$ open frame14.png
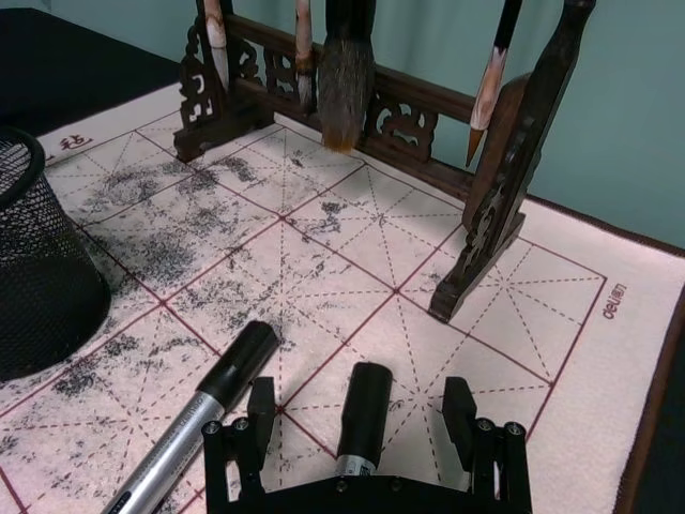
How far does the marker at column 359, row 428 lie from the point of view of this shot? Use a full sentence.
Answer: In this image, the depth of the marker at column 359, row 428 is roughly 18 cm.
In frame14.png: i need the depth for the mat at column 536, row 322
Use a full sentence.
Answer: The estimated depth of the mat at column 536, row 322 from the camera is 25 cm.
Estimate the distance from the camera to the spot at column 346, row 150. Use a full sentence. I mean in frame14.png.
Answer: The spot at column 346, row 150 lies at roughly 27 cm from the camera.
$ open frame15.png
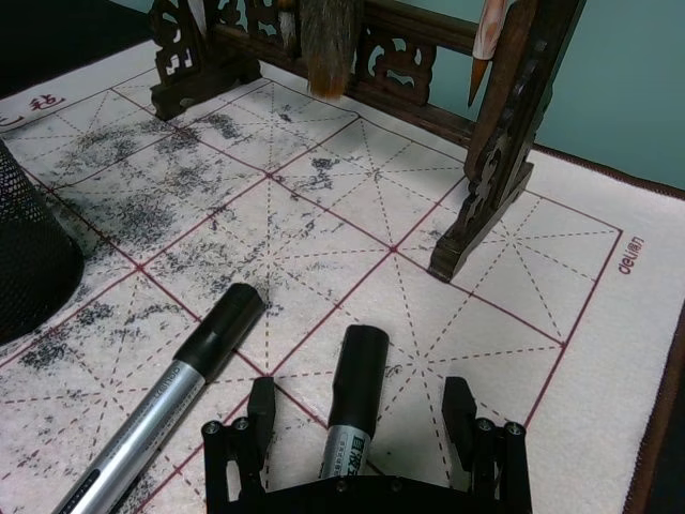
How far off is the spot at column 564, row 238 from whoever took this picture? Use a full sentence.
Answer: The spot at column 564, row 238 appears at a camera distance of 25 cm.
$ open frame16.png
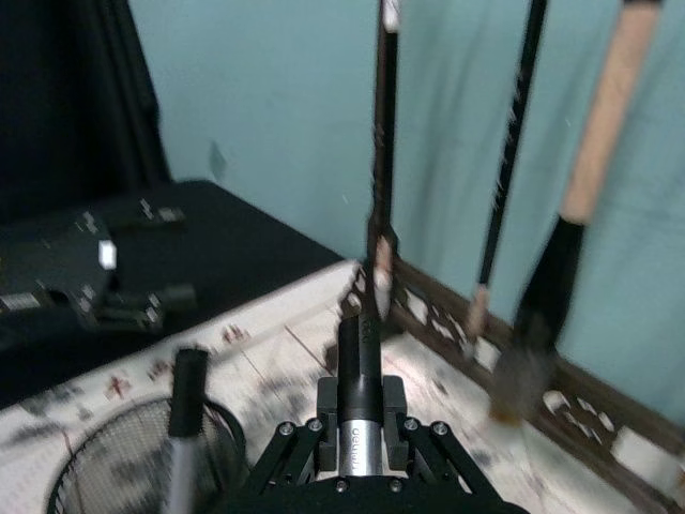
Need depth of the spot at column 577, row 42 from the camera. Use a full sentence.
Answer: The estimated depth of the spot at column 577, row 42 from the camera is 26 cm.
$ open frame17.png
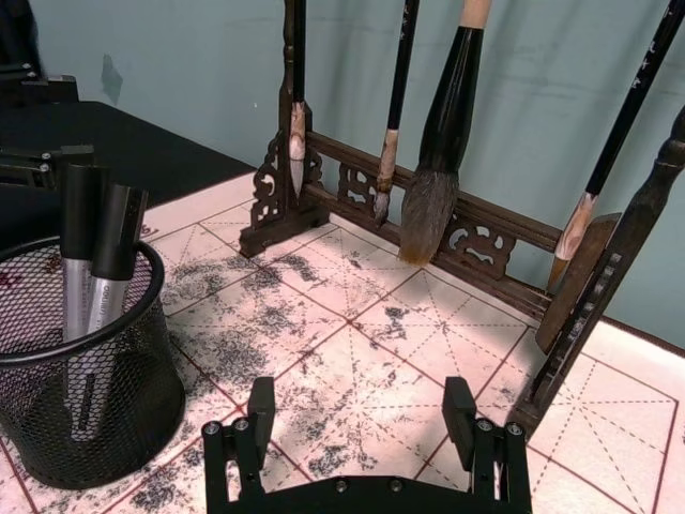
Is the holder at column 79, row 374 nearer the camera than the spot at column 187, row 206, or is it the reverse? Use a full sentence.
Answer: Between the holder at column 79, row 374 and the spot at column 187, row 206, the one that comes first in depth is the holder at column 79, row 374.
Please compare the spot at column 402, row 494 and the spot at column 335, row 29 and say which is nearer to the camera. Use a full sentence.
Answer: Of the two, the spot at column 402, row 494 and the spot at column 335, row 29, the one nearest the camera is the spot at column 402, row 494.
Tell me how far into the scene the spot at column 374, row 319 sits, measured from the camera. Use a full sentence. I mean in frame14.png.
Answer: Relative to the camera, the spot at column 374, row 319 sits at a depth of 25 cm.
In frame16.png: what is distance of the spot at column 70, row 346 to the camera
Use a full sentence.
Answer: The image puts the spot at column 70, row 346 at a depth of 35 cm.
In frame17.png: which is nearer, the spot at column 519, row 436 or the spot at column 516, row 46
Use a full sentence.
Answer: Of the spot at column 519, row 436 and the spot at column 516, row 46, the shallower in depth is the spot at column 519, row 436.
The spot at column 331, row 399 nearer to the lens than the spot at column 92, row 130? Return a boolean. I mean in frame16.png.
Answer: True
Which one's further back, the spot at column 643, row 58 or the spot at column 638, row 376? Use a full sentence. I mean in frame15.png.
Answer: For the spot at column 643, row 58 versus the spot at column 638, row 376, the deeper object is the spot at column 643, row 58.
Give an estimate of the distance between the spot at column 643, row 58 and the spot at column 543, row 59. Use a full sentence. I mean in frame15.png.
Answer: distance from the spot at column 643, row 58 to the spot at column 543, row 59 is roughly 13 cm
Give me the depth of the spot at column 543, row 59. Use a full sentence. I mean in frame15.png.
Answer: The spot at column 543, row 59 is at a depth of 17 cm.
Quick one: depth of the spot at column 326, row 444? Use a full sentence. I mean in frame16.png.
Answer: From the lens, the spot at column 326, row 444 is about 14 cm away.
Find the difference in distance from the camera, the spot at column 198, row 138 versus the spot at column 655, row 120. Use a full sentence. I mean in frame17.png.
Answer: Along the depth axis, the spot at column 198, row 138 lies beyond the spot at column 655, row 120 by 32 cm.
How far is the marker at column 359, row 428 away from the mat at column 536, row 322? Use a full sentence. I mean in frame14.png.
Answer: The estimated distance from the mat at column 536, row 322 to the marker at column 359, row 428 is 13 cm.
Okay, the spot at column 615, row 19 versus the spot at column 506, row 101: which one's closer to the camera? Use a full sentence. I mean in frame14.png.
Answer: The nearer to the camera, of the spot at column 615, row 19 and the spot at column 506, row 101, is the spot at column 506, row 101.
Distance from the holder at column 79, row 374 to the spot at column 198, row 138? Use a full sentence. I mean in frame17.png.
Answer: The spot at column 198, row 138 and the holder at column 79, row 374 sit about 49 cm from each other.
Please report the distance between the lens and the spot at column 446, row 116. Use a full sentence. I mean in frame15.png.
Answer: The image puts the spot at column 446, row 116 at a depth of 23 cm.
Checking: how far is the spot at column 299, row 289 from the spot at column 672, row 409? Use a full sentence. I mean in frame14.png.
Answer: A string stretched from the spot at column 299, row 289 to the spot at column 672, row 409 would measure 21 cm.
